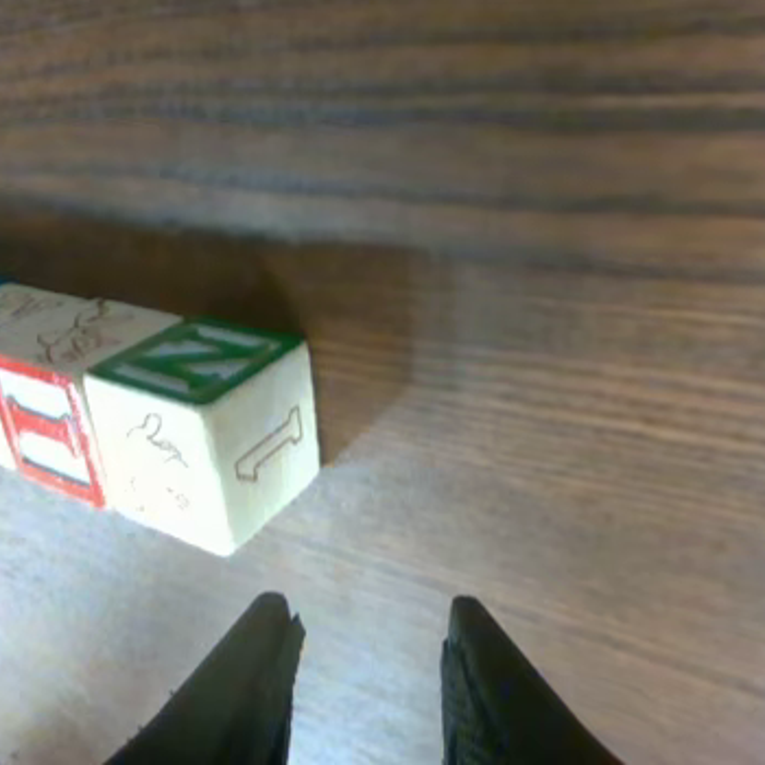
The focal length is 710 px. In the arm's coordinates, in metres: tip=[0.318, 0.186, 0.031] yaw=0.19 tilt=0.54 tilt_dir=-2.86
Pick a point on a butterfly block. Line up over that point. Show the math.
Butterfly block: pixel (202, 403)
Spot straight below the gripper: (482, 475)
Error right in the image ≈ -0.038 m
Error up in the image ≈ 0.018 m
Image right, in the arm's axes = (cos(yaw), sin(yaw)) = (cos(0.19), sin(0.19)) = (0.982, 0.189)
Image up, in the arm's axes = (-sin(yaw), cos(yaw)) = (-0.189, 0.982)
Move = error right · image right + error up · image up = -0.038 · (0.982, 0.189) + 0.018 · (-0.189, 0.982) = (-0.041, 0.010) m
Target = tip + move = (0.318, 0.186) + (-0.041, 0.010) = (0.277, 0.196) m
Length of the move = √((-0.041)² + 0.010²) = 0.042 m
Already lined up (within 0.02 m)? 0.042 ≥ 0.02, so no
